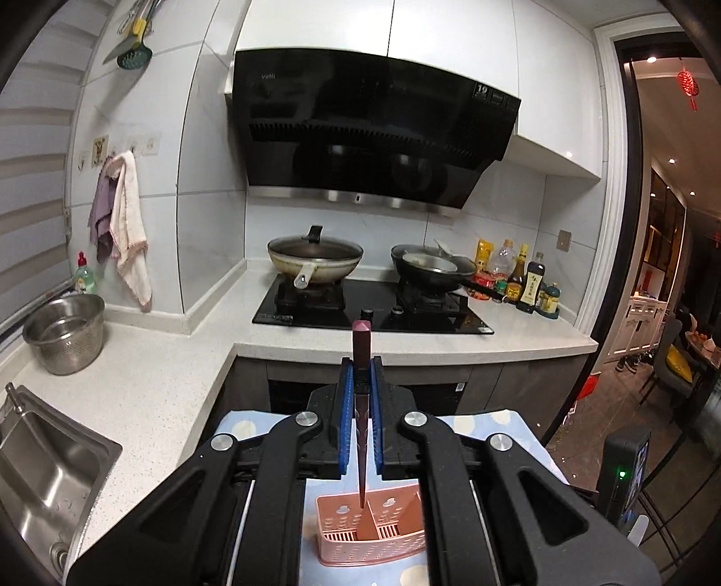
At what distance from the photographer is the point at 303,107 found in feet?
2.18

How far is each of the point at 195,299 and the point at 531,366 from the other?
1072 mm

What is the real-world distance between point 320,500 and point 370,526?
0.255 ft

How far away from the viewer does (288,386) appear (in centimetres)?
71.2

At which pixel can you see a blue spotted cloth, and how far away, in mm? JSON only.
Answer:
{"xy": [473, 426], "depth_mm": 511}

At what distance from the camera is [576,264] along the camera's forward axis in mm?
965

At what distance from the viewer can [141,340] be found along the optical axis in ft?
1.77

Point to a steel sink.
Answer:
(41, 478)

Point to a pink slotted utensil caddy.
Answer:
(392, 532)

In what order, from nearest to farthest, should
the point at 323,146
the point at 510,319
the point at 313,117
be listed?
the point at 313,117 < the point at 323,146 < the point at 510,319

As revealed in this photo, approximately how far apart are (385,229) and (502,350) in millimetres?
694

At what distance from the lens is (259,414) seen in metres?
0.48

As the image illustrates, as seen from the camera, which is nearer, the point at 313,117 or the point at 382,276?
the point at 313,117

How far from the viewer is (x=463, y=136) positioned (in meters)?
0.74

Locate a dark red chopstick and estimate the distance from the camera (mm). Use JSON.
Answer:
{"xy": [362, 343], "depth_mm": 125}

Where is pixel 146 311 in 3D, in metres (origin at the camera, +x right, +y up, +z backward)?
(-0.577, -0.052, -0.580)

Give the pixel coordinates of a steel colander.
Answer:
[66,334]

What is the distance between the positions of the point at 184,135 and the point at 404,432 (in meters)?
0.69

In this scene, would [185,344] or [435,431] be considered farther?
[185,344]

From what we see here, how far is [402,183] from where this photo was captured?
39.41 inches

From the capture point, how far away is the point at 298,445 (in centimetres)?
6.6

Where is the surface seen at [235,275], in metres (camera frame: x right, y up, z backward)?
(-0.480, 0.066, -0.988)
